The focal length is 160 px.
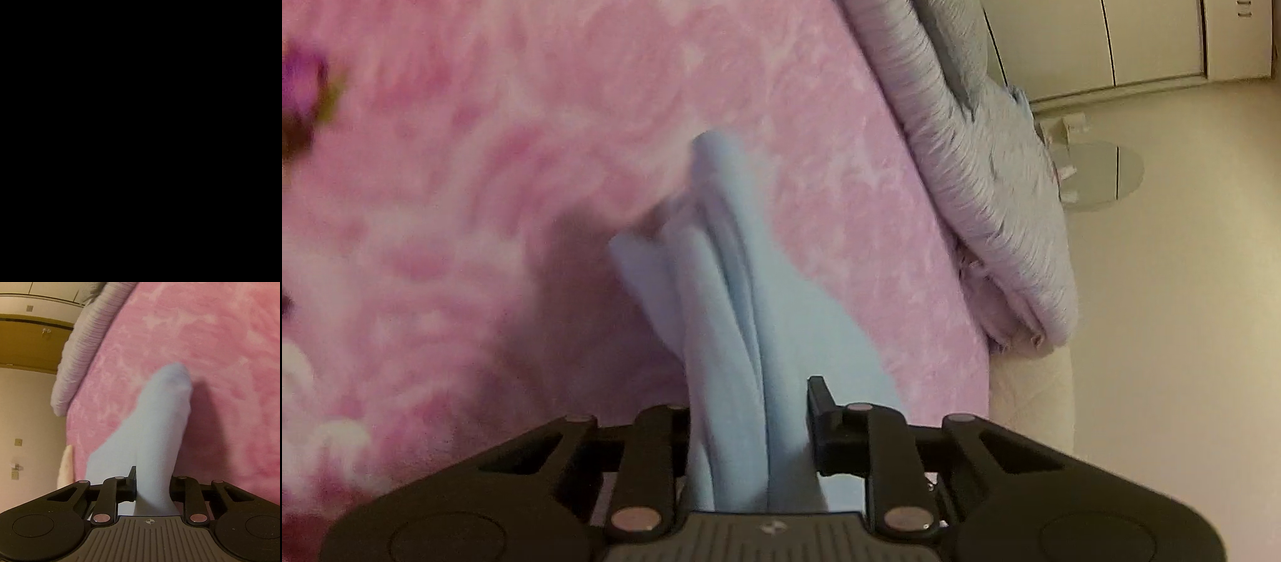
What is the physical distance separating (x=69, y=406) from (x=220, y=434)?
103.5cm

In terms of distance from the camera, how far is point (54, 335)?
1.61m

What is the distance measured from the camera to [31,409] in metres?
1.73

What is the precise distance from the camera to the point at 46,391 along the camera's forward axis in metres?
1.98

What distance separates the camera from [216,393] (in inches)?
6.63

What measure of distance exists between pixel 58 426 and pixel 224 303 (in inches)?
82.35

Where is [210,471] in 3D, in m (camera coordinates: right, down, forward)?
(0.078, 0.055, 0.163)

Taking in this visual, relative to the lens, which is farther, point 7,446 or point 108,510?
point 7,446

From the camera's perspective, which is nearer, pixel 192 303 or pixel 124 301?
pixel 192 303

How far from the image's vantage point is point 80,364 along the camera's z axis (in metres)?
0.72

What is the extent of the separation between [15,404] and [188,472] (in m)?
2.17

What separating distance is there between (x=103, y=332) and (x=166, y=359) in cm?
48.2

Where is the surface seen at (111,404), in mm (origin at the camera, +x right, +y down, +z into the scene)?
(-79, -48, 439)

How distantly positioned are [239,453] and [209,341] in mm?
146

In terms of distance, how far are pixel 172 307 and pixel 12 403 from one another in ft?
6.98

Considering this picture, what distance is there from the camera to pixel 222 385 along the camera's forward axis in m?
0.16

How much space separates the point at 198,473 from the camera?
17.6cm

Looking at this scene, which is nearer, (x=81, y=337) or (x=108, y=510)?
(x=108, y=510)

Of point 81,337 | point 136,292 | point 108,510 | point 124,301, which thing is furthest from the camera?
point 81,337

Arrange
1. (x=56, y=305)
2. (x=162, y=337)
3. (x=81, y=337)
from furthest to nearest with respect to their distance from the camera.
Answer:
1. (x=56, y=305)
2. (x=81, y=337)
3. (x=162, y=337)

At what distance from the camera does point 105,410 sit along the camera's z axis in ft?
1.54

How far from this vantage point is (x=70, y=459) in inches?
29.65

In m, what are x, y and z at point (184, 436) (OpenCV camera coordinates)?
(0.057, 0.018, 0.202)
